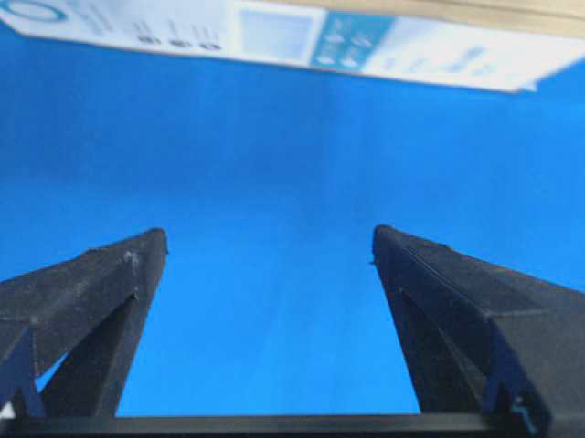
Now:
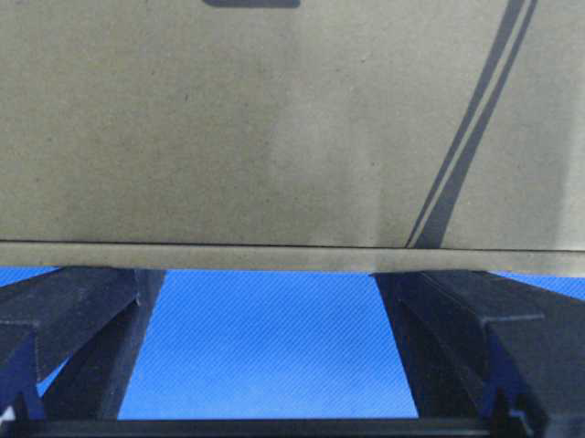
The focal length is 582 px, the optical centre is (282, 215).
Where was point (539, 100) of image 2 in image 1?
out of view
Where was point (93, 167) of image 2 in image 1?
out of view
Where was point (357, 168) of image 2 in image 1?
out of view
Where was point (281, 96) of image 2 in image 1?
out of view
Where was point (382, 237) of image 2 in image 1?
out of view
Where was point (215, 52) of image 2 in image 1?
out of view
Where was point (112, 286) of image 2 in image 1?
on the gripper
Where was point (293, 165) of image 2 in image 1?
out of view
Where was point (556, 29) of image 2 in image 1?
out of view
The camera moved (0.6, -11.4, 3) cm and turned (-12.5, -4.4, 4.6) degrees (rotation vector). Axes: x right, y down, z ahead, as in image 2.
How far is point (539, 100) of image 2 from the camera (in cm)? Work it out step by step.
Match in image 1: out of view, so can't triangulate
Estimated depth ≈ 12.7 cm
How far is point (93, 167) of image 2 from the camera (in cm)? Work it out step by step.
Match in image 1: out of view, so can't triangulate
Estimated depth ≈ 12.8 cm
